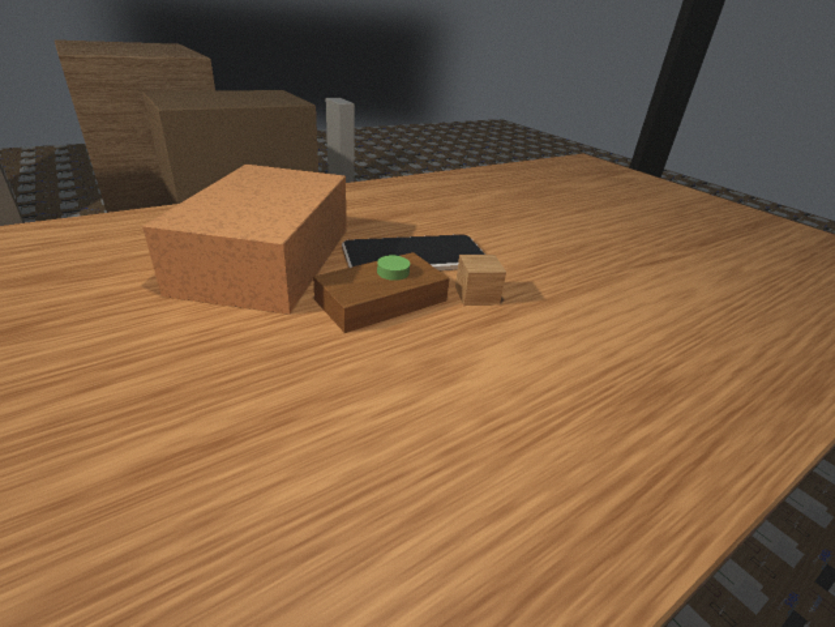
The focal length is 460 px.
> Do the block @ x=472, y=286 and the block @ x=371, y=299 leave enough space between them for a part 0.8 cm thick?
Yep.
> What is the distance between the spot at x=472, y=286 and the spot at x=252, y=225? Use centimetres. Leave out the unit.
19.8
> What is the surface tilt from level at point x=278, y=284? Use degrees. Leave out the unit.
90
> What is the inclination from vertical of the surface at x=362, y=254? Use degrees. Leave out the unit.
90
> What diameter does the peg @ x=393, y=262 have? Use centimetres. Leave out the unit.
2.9
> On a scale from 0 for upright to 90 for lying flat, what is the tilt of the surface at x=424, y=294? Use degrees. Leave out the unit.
0
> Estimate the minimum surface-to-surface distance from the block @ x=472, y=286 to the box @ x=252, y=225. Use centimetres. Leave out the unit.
13.8
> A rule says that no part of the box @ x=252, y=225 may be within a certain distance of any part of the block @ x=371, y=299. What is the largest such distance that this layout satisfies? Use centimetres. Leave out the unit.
1.3
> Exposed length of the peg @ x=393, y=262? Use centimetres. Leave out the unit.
1.0
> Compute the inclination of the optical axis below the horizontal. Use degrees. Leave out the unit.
33
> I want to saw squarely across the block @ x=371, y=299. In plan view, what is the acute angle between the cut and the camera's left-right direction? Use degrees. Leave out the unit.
52
